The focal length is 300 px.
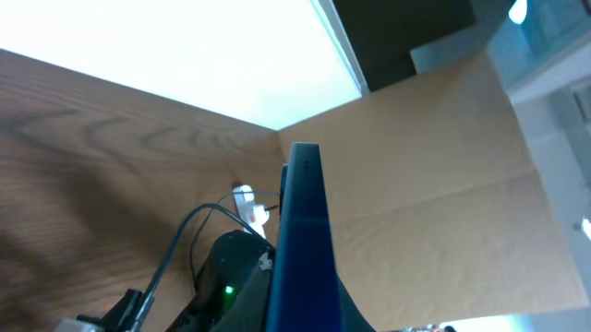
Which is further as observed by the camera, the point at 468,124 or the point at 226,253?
the point at 468,124

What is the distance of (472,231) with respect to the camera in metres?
0.938

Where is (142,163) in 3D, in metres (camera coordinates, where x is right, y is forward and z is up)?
(-0.269, 0.517, 0.004)

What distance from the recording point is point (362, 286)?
107.7 centimetres

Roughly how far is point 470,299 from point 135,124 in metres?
1.052

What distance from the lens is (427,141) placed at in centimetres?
98.3

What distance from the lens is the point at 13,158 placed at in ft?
1.122

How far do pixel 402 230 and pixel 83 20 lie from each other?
0.984m

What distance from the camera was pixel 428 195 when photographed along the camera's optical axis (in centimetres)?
98.5

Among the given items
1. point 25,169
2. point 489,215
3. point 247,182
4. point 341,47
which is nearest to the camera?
point 25,169

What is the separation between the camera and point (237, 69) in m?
0.577

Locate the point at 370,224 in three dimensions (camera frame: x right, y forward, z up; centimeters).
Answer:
(25.6, 106.2, -20.7)

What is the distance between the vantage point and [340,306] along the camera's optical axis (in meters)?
0.062

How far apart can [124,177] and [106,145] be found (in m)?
0.056

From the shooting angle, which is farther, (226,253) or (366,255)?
(366,255)

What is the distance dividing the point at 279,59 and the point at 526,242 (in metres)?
0.888

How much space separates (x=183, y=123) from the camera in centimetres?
65.7
